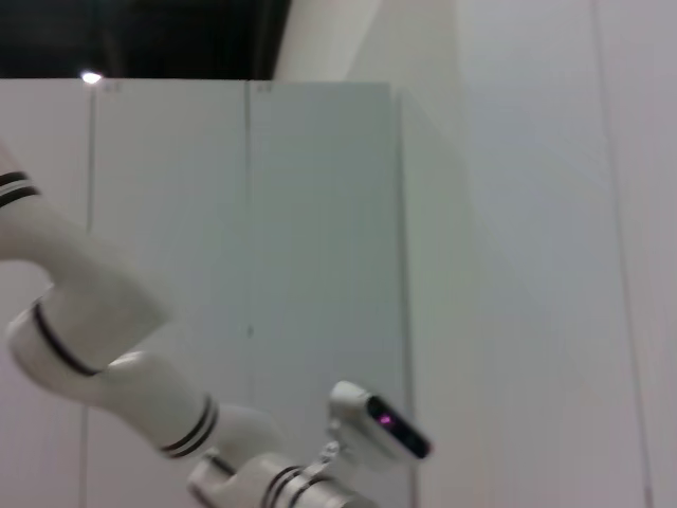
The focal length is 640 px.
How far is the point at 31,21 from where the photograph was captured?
3.948 m

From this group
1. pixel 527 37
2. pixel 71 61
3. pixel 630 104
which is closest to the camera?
pixel 630 104

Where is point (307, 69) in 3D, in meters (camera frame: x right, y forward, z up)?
(-0.152, 2.543, 0.741)

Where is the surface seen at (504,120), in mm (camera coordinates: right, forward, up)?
(246, 999, 212)

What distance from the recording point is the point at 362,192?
57.96 inches

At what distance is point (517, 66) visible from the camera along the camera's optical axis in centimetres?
95.6

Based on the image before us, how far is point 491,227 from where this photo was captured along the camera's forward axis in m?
1.048

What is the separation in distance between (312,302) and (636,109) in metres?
0.867

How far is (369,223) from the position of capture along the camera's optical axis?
1468 millimetres

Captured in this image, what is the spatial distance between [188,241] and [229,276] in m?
0.116

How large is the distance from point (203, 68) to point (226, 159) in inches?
117.40

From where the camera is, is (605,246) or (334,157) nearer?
(605,246)

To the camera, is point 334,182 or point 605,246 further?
point 334,182

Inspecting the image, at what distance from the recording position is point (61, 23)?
3985 millimetres

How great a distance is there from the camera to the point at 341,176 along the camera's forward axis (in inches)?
57.87

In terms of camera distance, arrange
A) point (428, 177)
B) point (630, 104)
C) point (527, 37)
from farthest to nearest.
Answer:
point (428, 177)
point (527, 37)
point (630, 104)

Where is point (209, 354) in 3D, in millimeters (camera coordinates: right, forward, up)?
(-295, 1395, -213)

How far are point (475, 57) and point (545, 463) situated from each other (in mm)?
658

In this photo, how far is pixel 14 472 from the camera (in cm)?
130.2

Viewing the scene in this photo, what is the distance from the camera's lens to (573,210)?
2.715 feet

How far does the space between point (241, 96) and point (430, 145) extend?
459 mm

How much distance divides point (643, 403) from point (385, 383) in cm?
77.6

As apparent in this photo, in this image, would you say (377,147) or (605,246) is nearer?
(605,246)
